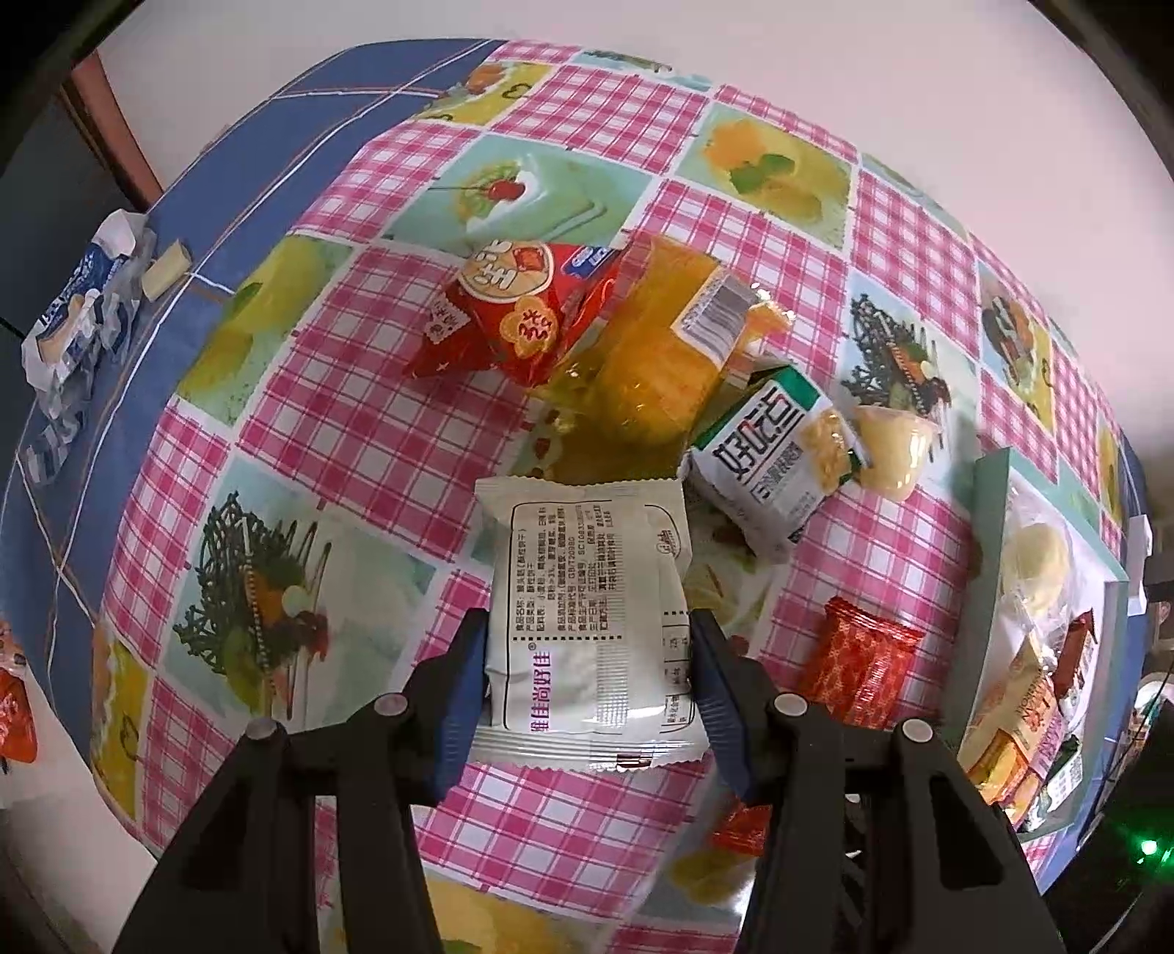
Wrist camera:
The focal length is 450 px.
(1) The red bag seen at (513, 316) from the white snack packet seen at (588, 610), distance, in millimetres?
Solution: around 90mm
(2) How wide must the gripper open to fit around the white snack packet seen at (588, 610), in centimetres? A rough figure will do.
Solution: around 5cm
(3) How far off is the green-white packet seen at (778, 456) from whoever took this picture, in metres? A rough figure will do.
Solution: around 0.16m
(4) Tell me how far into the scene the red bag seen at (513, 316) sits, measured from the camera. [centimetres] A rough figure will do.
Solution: around 13cm
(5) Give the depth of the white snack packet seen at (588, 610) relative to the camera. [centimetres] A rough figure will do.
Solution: around 11cm
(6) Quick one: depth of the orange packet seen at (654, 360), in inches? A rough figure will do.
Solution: around 6in
